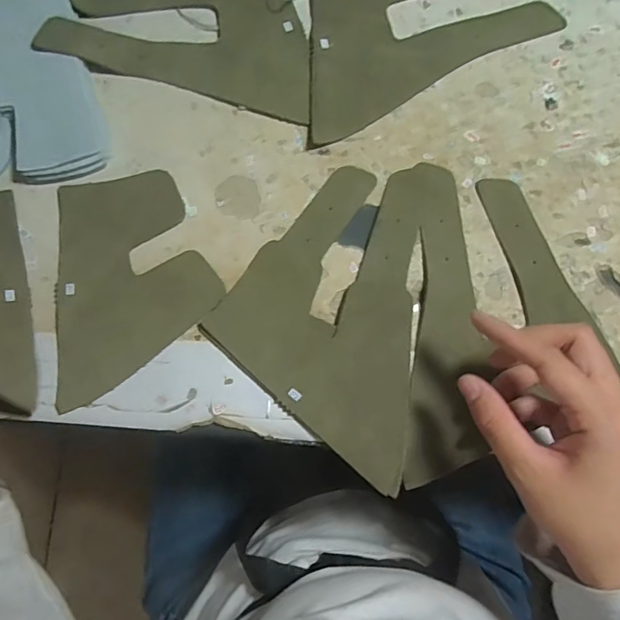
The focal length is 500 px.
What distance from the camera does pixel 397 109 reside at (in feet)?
1.22

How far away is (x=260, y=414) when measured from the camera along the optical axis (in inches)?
12.18

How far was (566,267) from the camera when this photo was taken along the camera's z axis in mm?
351

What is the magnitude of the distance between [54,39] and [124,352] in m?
0.23

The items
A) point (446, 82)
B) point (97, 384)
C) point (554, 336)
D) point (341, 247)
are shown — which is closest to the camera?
point (554, 336)

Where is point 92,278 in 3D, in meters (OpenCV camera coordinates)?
(-0.145, -0.021, 0.322)

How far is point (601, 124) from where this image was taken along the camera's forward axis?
1.250 ft

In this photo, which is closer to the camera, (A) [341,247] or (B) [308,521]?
(A) [341,247]

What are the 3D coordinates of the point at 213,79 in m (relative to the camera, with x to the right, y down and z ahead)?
(-0.071, -0.167, 0.365)

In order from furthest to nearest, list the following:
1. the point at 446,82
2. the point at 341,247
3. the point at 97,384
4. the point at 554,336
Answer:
the point at 446,82 > the point at 341,247 > the point at 97,384 > the point at 554,336

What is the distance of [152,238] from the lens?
333 mm

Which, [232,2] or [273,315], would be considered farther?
[232,2]

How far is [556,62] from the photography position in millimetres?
390

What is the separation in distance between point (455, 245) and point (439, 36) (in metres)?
0.16

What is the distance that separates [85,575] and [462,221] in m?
1.16

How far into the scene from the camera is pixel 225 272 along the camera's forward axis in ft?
1.08

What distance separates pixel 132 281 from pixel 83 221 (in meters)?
0.06

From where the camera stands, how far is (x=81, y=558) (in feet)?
3.56

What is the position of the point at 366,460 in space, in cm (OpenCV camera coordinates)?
(3.4, 9.2, 30.3)

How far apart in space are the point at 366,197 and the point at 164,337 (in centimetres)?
16.7

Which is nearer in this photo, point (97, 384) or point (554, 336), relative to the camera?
point (554, 336)

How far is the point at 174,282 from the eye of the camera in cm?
32.6

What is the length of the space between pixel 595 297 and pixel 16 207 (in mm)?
396
